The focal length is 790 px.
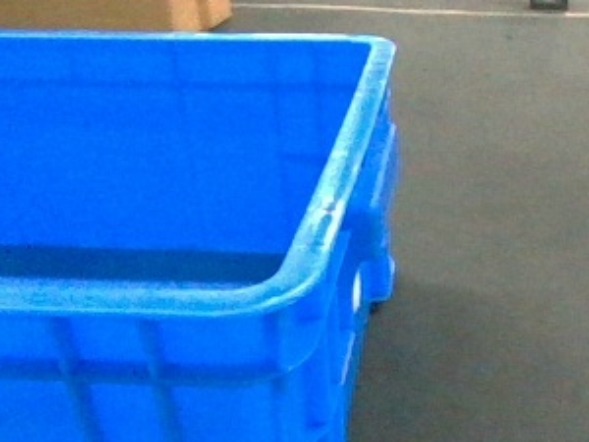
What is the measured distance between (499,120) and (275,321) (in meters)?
0.745

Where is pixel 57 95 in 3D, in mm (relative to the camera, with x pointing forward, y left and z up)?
(582, 158, 84)

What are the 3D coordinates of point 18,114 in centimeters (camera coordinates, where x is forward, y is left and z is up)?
(59.5, 18.8, 7.2)

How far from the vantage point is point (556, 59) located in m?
1.175

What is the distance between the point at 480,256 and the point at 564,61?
645 millimetres

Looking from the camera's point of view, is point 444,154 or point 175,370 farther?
point 444,154

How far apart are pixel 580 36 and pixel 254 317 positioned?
121.4 cm

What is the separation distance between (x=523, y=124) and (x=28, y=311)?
773mm

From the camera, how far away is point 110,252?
62.6 cm

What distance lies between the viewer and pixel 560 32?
1342 mm

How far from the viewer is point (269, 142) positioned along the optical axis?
566 mm

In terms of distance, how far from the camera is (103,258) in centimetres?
62.2

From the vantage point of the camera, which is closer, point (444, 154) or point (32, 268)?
point (32, 268)

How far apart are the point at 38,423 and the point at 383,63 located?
11.40 inches

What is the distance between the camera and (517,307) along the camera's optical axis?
55.2 cm

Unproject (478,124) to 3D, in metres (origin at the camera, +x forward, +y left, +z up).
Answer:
(0.935, -0.219, 0.116)

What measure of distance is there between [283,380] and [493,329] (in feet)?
0.970

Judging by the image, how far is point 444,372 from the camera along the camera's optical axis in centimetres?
48.5

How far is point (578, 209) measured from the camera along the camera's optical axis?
0.708 m

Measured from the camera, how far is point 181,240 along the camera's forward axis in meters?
0.616

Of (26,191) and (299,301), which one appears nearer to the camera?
(299,301)

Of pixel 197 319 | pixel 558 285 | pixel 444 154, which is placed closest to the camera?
pixel 197 319

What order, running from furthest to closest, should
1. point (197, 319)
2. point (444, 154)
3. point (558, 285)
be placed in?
point (444, 154)
point (558, 285)
point (197, 319)
